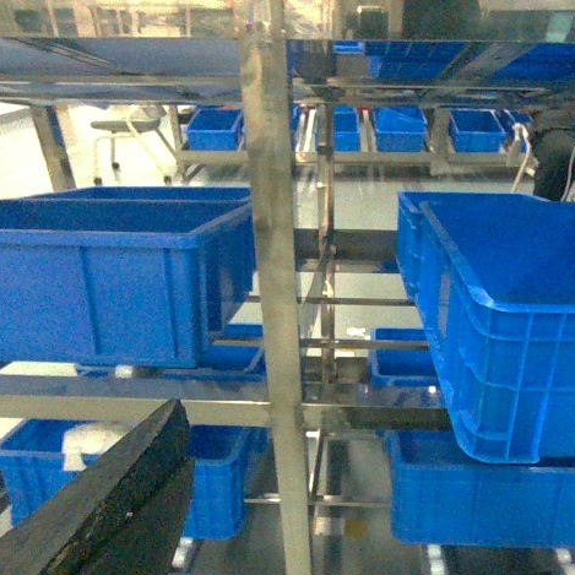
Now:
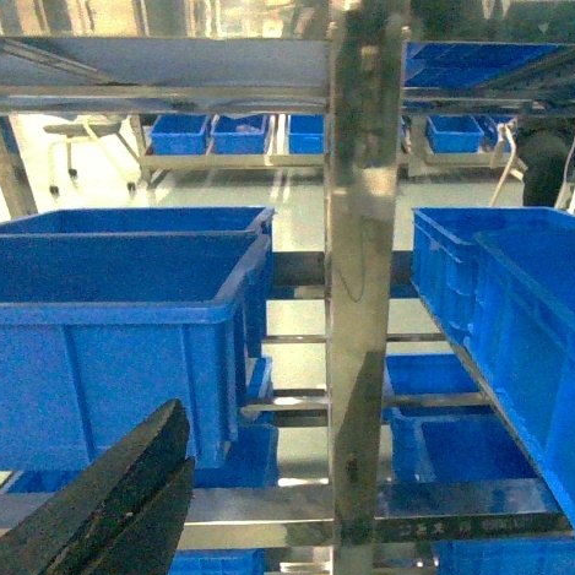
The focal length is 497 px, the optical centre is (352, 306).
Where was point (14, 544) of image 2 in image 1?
on the gripper
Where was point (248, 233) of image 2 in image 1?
[240, 201]
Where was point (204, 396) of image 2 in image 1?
[180, 307]
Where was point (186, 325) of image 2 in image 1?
[167, 249]
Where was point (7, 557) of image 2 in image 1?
on the gripper
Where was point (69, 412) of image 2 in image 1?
[82, 316]
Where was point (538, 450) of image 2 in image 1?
[440, 364]
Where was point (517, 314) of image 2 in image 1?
[437, 260]
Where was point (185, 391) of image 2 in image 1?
[166, 303]
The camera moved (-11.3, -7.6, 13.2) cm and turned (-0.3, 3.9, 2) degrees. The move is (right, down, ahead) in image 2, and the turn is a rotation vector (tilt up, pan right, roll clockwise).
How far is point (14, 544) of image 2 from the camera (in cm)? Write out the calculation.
Same point in image 1: it moves with the camera, so can't triangulate
Estimated depth ~ 6.5 cm
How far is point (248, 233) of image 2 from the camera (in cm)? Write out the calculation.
Same point in image 1: (240, 201)
Lens distortion: small
Without the rotation = (240, 201) rotated by (0.3, -3.9, -2) degrees = (200, 201)
Parallax in x = 200 - 248 = -48 px
Pixels from centre = 200 - 352 = -152 px
Depth = (focal length * move right - pixels from centre * move ahead) / parallax = (497 * (-11.3) - (-152) * 13.2) / (-48) = (-5616.1 - (-2006.4)) / (-48) = -3609.7 / (-48) = 75.2 cm
